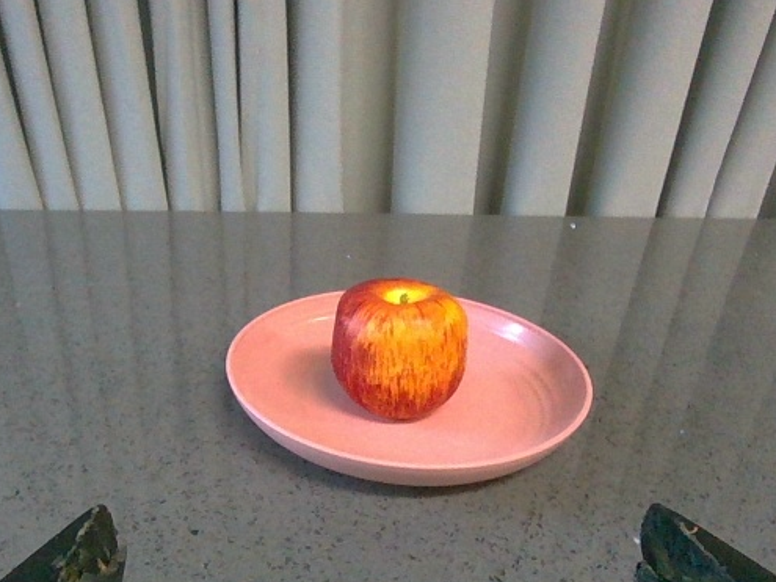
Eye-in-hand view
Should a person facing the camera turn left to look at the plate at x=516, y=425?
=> yes
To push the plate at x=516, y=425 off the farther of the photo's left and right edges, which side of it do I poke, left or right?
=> right
